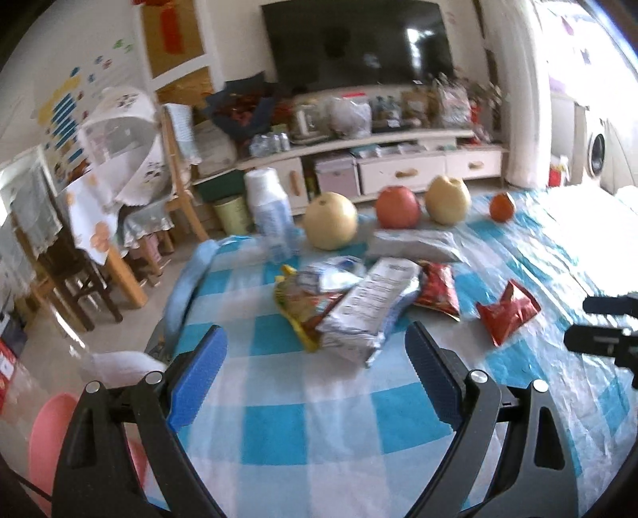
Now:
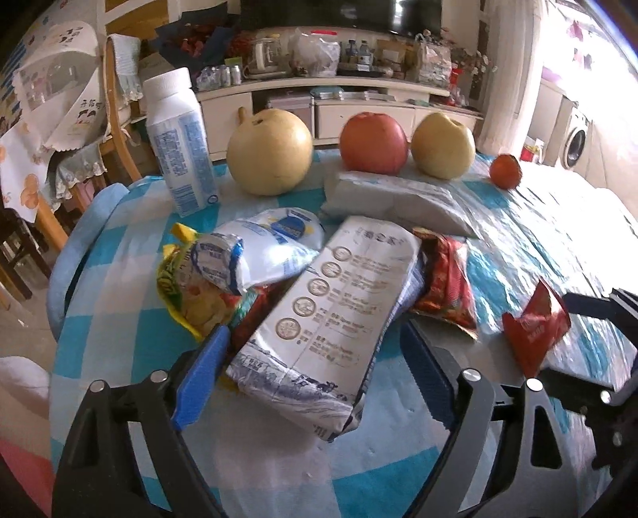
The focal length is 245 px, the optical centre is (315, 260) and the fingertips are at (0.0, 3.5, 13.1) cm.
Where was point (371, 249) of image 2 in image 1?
[391, 274]
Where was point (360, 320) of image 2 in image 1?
[382, 305]
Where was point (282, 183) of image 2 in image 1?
[339, 241]
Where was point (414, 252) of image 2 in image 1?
[415, 273]
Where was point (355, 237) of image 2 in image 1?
[383, 268]
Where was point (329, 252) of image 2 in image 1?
[368, 277]
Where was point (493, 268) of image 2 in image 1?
[478, 280]
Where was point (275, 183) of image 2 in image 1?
[335, 241]
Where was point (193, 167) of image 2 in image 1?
[283, 233]
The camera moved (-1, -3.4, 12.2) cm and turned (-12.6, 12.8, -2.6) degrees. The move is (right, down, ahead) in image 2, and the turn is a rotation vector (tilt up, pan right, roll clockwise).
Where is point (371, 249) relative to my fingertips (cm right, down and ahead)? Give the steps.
Same point in image 1: (391, 274)
Lens distortion: small
With the camera's turn undone = (391, 274) rotated by (12.6, -12.8, 2.6) degrees = (335, 222)
Disparity in x = 335 − 371 = -36 px
Pixels from centre = 335 − 315 = 20 px
Depth = (focal length × move right − pixels from centre × move ahead) ÷ disparity = (245 × (-1) − 20 × 12.2) ÷ (-36) = (-245 − 244) ÷ (-36) = -489 ÷ (-36) = 13.6 cm
Right of the camera = (x − centre x) × depth ÷ focal length = (371 − 315) × 13.6 ÷ 245 = 3.1 cm
Down from the camera = (y − centre y) × depth ÷ focal length = (249 − 260) × 13.6 ÷ 245 = -0.6 cm
Offset = (right, down, depth) − fingertips = (3.1, -0.6, 13.6) − (0.0, 3.5, 13.1) = (3.1, -4.1, 0.5) cm
Is that point where the fingertips would close? no
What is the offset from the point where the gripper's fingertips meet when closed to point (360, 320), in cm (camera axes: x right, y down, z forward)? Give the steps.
Same point in image 1: (382, 305)
Lens distortion: small
With the camera's turn undone = (382, 305) rotated by (12.6, -12.8, 2.6) degrees = (324, 251)
Disparity in y = 251 − 320 = -69 px
Pixels from centre = 251 − 260 = -9 px
Depth = (focal length × move down − pixels from centre × move ahead) ÷ disparity = (245 × (-3.4) − (-9) × 12.2) ÷ (-69) = (-833 − (-109.8)) ÷ (-69) = -723.2 ÷ (-69) = 10.5 cm
Right of the camera = (x − centre x) × depth ÷ focal length = (360 − 315) × 10.5 ÷ 245 = 1.9 cm
Down from the camera = (y − centre y) × depth ÷ focal length = (320 − 260) × 10.5 ÷ 245 = 2.6 cm
Offset = (right, down, depth) − fingertips = (1.9, 2.6, 10.5) − (0.0, 3.5, 13.1) = (1.9, -0.9, -2.6) cm
Is that point where the fingertips would close? maybe
